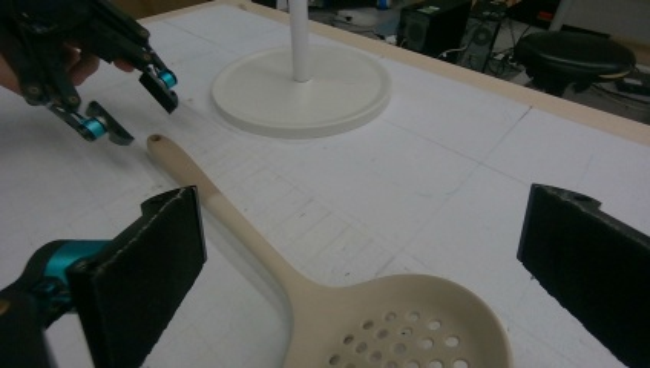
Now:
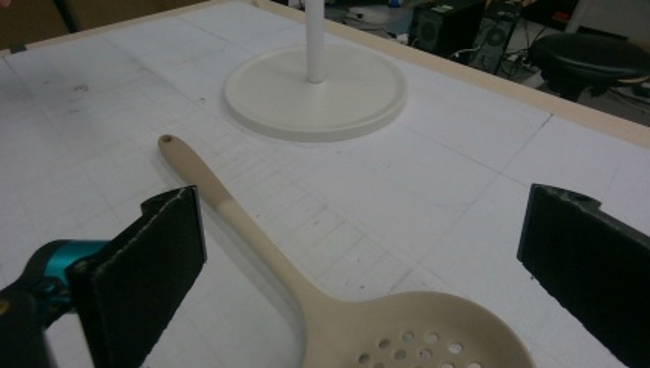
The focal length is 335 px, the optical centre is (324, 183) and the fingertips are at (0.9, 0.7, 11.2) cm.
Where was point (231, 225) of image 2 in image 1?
[219, 219]
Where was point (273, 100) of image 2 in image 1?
[260, 99]
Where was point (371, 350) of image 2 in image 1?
[355, 331]
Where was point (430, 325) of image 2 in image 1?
[411, 306]
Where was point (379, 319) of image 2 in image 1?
[363, 302]
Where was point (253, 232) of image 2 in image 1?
[241, 225]
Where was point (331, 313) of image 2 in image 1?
[317, 298]
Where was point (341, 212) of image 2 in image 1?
[326, 204]
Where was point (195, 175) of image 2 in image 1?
[184, 173]
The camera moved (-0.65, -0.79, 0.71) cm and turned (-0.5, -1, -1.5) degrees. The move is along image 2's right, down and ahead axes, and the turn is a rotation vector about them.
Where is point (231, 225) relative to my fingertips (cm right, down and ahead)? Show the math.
Same point in image 1: (219, 219)
Lens distortion: small
Without the rotation = (219, 219) rotated by (0.5, 1, 1.5) degrees = (225, 213)
Parallax in y = 213 - 225 = -12 px
Pixels from centre = 213 - 183 = 30 px
Depth = (focal length · move down - pixels from centre · move ahead) / parallax = (335 · (-0.79) - 30 · 0.71) / (-12) = (-264.65 - 21.3) / (-12) = -285.95 / (-12) = 23.8 cm
Right of the camera = (x - centre x) · depth / focal length = (231 - 324) · 23.8 / 335 = -6.6 cm
Down from the camera = (y - centre y) · depth / focal length = (225 - 183) · 23.8 / 335 = 3.0 cm
From the fingertips = (right, down, depth) - fingertips = (-6.6, 3.0, 23.8) - (0.9, 0.7, 11.2) = (-7.5, 2.3, 12.6) cm
Between the fingers? no
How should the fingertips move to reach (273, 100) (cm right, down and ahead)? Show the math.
Same point in image 1: (260, 99)
Lens distortion: small
Without the rotation = (260, 99) rotated by (0.5, 1, 1.5) degrees = (268, 95)
Parallax in x = 268 - 273 = -5 px, too small to triangulate
Estimated depth ≈ 35.2 cm
Right of the camera = (x - centre x) · depth / focal length = (273 - 324) · 35.2 / 335 = -5.4 cm
Down from the camera = (y - centre y) · depth / focal length = (100 - 183) · 35.2 / 335 = -8.7 cm
From the fingertips = (right, down, depth) - fingertips = (-5.4, -8.7, 35.2) - (0.9, 0.7, 11.2) = (-6.3, -9.4, 24.0) cm
Between the fingers? no
